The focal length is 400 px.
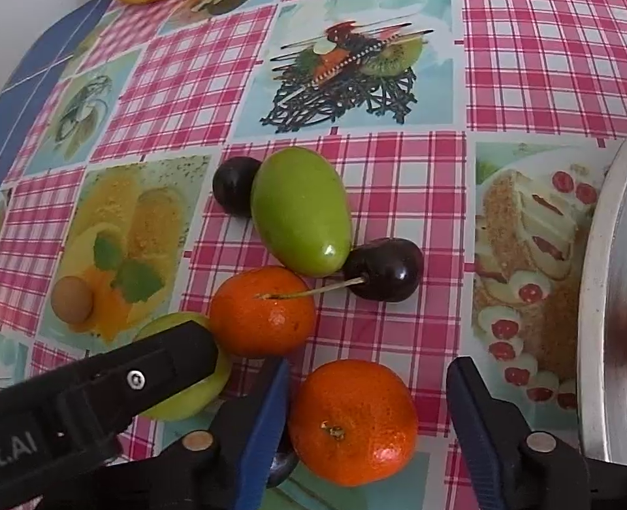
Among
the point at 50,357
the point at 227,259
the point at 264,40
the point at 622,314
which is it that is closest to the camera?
the point at 622,314

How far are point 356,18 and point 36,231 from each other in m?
0.270

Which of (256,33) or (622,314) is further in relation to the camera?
(256,33)

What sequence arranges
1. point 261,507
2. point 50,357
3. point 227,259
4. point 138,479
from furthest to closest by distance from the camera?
1. point 50,357
2. point 227,259
3. point 261,507
4. point 138,479

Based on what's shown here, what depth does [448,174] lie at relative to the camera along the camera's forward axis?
0.508 feet

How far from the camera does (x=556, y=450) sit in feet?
0.213

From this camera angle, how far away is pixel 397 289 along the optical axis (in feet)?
0.418

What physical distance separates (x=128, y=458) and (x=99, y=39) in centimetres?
41.3

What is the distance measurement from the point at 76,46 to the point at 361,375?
508mm

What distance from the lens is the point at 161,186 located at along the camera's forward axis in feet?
0.694

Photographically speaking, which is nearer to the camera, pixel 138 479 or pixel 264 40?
pixel 138 479

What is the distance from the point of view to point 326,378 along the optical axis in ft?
0.369

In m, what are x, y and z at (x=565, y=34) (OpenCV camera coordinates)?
(0.130, -0.120, 0.160)

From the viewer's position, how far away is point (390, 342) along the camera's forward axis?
0.139m

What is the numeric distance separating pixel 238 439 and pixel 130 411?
1.35 inches

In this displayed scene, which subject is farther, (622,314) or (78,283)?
(78,283)

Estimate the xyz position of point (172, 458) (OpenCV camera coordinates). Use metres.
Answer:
(-0.031, 0.042, 0.073)

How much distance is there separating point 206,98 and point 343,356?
0.175 meters

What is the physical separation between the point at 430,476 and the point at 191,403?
88mm

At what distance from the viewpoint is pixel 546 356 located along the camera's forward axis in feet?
0.386

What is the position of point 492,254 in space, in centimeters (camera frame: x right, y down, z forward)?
(6.6, 0.0, 13.8)

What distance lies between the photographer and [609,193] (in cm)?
9.8

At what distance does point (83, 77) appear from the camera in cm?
32.1
